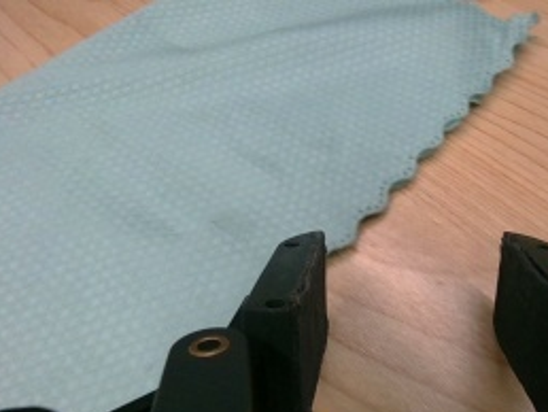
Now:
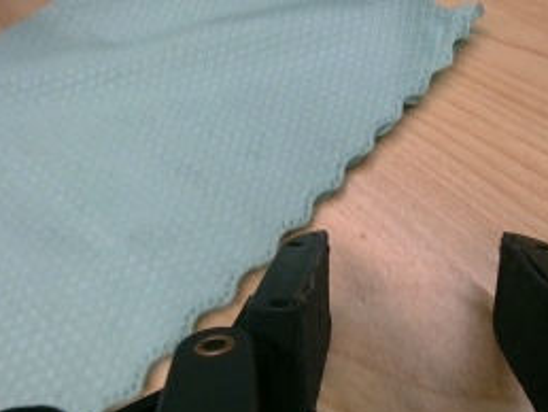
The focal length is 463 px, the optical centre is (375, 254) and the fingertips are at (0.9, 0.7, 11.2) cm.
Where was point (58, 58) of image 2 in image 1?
[137, 62]
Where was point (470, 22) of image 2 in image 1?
[526, 29]
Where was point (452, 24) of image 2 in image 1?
[509, 31]
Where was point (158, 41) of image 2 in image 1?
[230, 47]
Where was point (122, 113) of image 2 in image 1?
[198, 111]
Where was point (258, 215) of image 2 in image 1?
[334, 202]
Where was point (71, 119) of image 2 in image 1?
[150, 116]
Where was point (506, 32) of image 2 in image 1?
out of view
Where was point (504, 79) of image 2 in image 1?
out of view
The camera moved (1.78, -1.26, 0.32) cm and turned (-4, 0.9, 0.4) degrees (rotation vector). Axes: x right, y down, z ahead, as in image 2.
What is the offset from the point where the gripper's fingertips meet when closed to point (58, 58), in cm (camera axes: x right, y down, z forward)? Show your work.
Match in image 1: (137, 62)
Lens distortion: small
Without the rotation = (137, 62) rotated by (4, -0.9, -0.4) degrees = (118, 23)
Disparity in x = 118 − 58 = 60 px
Pixels from centre = 118 − 375 = -257 px
Depth = (focal length × move right − pixels from centre × move ahead) ÷ disparity = (463 × 1.78 − (-257) × 0.32) ÷ 60 = (824.14 − (-82.24)) ÷ 60 = 906.38 ÷ 60 = 15.1 cm
Right of the camera = (x − centre x) × depth ÷ focal length = (58 − 375) × 15.1 ÷ 463 = -10.3 cm
Down from the camera = (y − centre y) × depth ÷ focal length = (58 − 254) × 15.1 ÷ 463 = -6.4 cm
Offset = (right, down, depth) − fingertips = (-10.3, -6.4, 15.1) − (0.9, 0.7, 11.2) = (-11.2, -7.1, 3.9) cm
Would closing now pinch that exact spot? no
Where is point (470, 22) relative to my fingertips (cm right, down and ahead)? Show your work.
Match in image 1: (526, 29)
Lens distortion: small
Without the rotation = (526, 29) rotated by (4, -0.9, -0.4) degrees = (522, -12)
Disparity in x = 522 − 470 = 52 px
Pixels from centre = 522 − 375 = 147 px
Depth = (focal length × move right − pixels from centre × move ahead) ÷ disparity = (463 × 1.78 − 147 × 0.32) ÷ 52 = (824.14 − 47.04) ÷ 52 = 777.1 ÷ 52 = 14.9 cm
Right of the camera = (x − centre x) × depth ÷ focal length = (470 − 375) × 14.9 ÷ 463 = 3.1 cm
Down from the camera = (y − centre y) × depth ÷ focal length = (22 − 254) × 14.9 ÷ 463 = -7.5 cm
Offset = (right, down, depth) − fingertips = (3.1, -7.5, 14.9) − (0.9, 0.7, 11.2) = (2.2, -8.2, 3.7) cm
Would closing now pinch that exact spot? no
